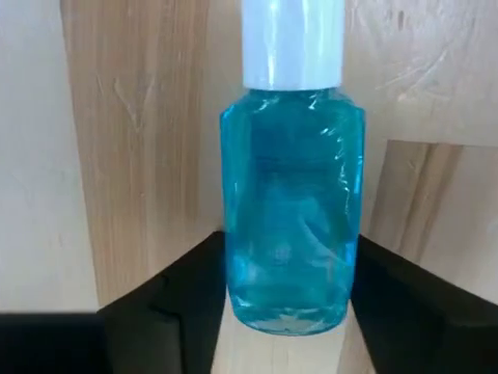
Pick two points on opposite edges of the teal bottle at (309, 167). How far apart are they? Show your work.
True span ≈ 3.2 cm
Opposite edges: (222, 167), (362, 167)
Span in the image = 362 − 222 = 140 px
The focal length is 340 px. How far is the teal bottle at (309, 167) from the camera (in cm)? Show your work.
Distance from the camera = focal length × true span / span in the image = 340 × 3.2 / 140 = 7.8 cm
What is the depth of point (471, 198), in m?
0.092
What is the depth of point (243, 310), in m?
0.085
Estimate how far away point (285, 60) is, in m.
0.071
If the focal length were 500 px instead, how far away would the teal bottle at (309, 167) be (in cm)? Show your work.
Distance from the camera = focal length × true span / span in the image = 500 × 3.2 / 140 = 11.4 cm
